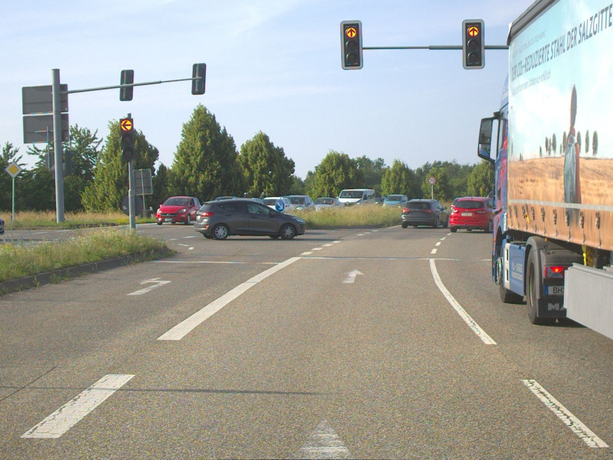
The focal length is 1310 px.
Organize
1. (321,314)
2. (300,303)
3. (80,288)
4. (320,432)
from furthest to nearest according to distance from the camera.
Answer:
(80,288), (300,303), (321,314), (320,432)

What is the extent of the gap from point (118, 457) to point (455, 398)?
3308 millimetres

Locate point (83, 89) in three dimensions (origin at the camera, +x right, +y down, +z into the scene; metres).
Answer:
(-10.37, -6.49, 61.06)

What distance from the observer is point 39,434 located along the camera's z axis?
27.9 ft

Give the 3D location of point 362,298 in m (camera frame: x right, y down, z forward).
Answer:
(0.87, 1.05, 20.49)

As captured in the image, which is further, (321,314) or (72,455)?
(321,314)

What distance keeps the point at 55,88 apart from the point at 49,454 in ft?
182

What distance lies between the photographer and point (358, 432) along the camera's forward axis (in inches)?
341

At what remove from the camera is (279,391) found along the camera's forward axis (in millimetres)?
10607

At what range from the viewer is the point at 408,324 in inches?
640

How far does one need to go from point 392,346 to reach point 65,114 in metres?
49.4

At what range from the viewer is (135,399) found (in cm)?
1009

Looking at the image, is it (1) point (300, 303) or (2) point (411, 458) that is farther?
(1) point (300, 303)

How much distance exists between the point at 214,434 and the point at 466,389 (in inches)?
113

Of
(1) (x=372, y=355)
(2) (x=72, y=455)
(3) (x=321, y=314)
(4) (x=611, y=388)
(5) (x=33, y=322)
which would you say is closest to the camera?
(2) (x=72, y=455)

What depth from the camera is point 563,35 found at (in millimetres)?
14825

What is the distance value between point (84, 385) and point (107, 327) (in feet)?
16.0

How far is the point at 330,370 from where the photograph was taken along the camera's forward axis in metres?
11.8

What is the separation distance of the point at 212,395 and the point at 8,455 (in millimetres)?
2574

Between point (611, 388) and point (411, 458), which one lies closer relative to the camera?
point (411, 458)

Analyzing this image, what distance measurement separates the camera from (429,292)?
72.2ft

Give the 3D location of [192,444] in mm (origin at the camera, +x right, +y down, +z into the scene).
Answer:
(-708, 1326, 8161)

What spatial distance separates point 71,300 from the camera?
64.0ft
